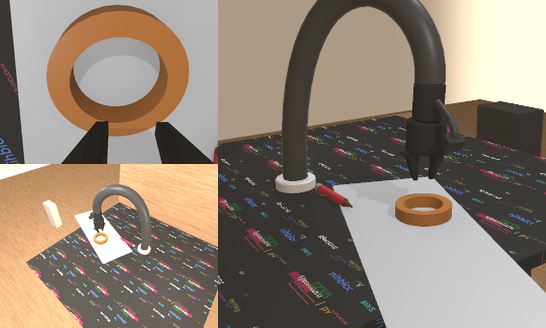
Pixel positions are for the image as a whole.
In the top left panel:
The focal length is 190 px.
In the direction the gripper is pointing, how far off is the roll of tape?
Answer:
4.8 cm
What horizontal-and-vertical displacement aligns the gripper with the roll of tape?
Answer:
left 1.1 cm, then up 4.3 cm
